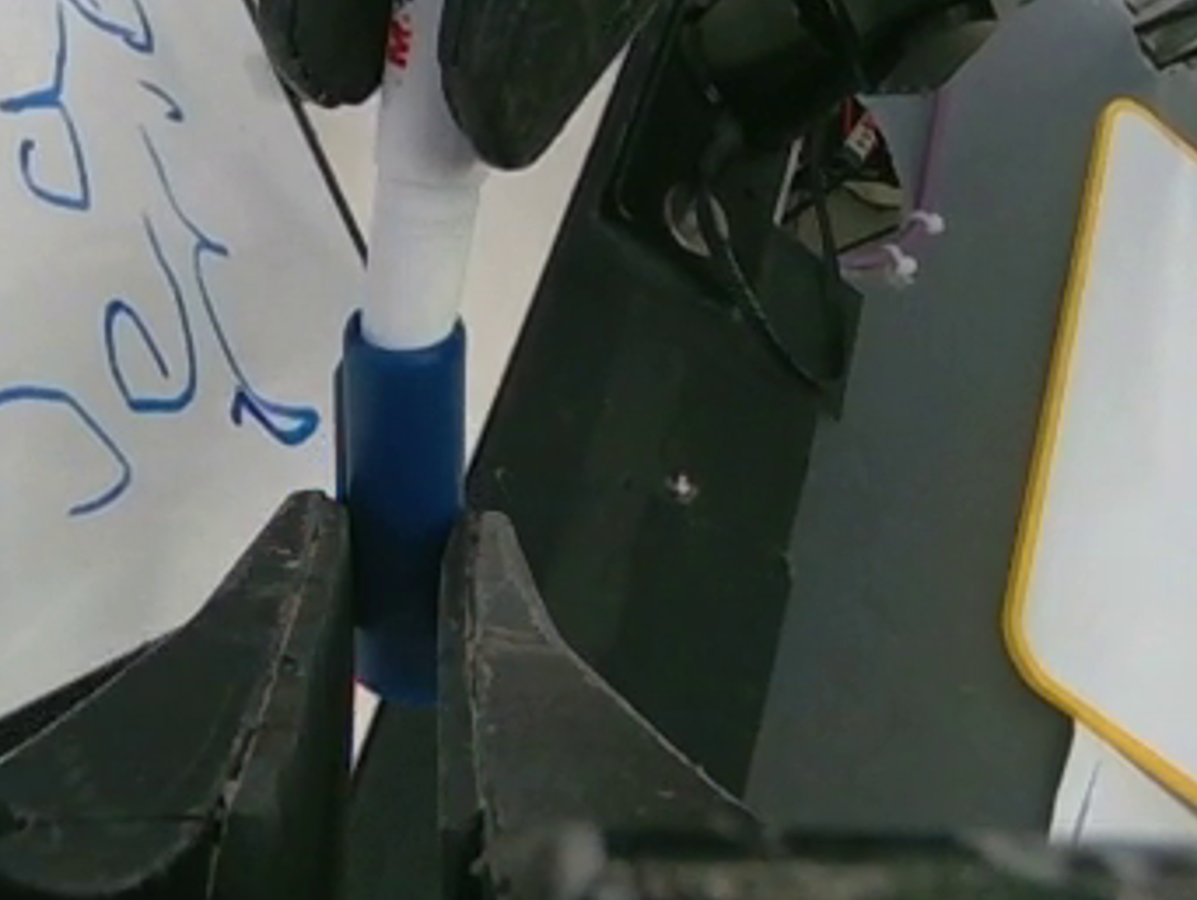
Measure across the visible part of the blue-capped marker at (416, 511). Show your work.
Real size ≈ 1.0 cm
Opposite edges: (348, 511), (460, 511)
Apparent size = 460 - 348 = 112 px
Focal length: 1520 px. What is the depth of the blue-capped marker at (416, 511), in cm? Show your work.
Distance from the camera = focal length * real size / apparent size = 1520 * 1.0 / 112 = 13.6 cm
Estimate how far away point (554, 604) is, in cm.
47.9
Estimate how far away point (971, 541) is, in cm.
60.9
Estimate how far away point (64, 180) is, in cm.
31.6
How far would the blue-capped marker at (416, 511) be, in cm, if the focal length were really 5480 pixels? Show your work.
Distance from the camera = focal length * real size / apparent size = 5480 * 1.0 / 112 = 48.9 cm
